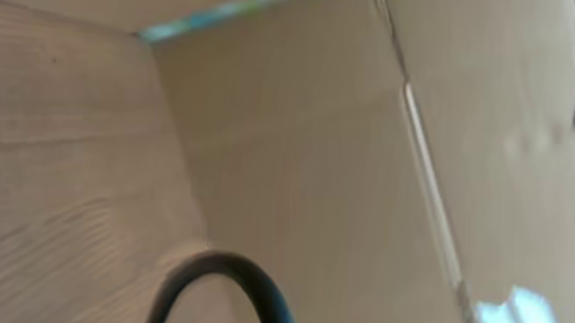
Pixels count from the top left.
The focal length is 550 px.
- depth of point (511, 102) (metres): 0.961
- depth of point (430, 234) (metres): 1.006
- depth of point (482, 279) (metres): 1.001
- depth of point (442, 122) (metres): 0.982
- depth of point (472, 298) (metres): 1.008
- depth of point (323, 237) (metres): 1.037
